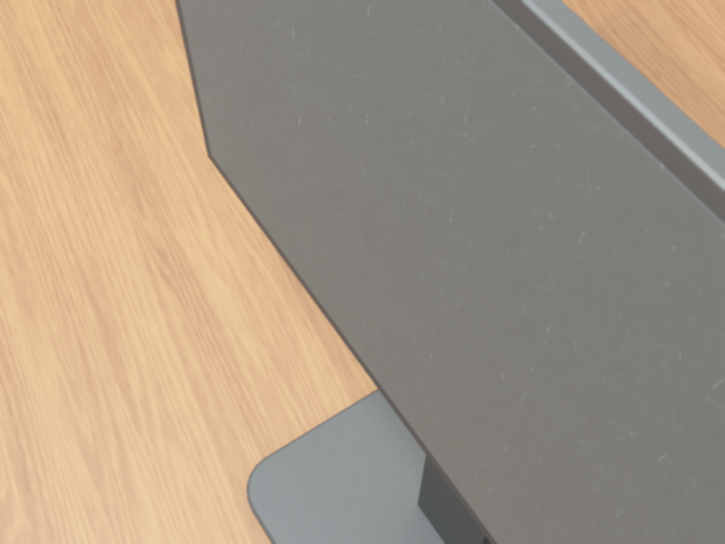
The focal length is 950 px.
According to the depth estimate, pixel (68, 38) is 0.843 m from the camera.
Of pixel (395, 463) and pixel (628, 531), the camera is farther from pixel (395, 463).
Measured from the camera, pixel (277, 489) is 0.617 m away.
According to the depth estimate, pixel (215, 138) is 0.560 m from the camera.
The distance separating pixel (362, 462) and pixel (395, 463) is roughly 0.022 m.
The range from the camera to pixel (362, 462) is 0.627 m.
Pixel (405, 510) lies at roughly 0.610 m from the camera.
